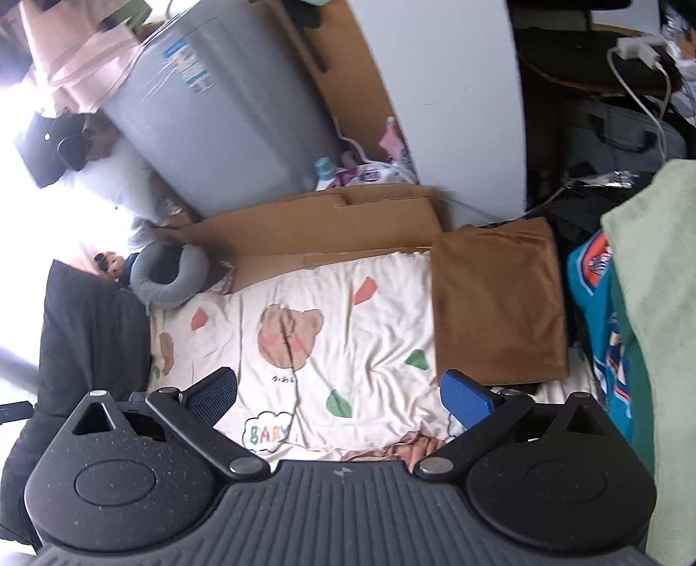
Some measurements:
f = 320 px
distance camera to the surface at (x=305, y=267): 0.983 meters.
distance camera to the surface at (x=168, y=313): 1.009 meters.
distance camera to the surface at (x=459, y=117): 0.503 meters.
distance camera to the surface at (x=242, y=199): 0.923 meters.
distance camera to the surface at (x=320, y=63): 0.712 meters.
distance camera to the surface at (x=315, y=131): 0.880 meters.
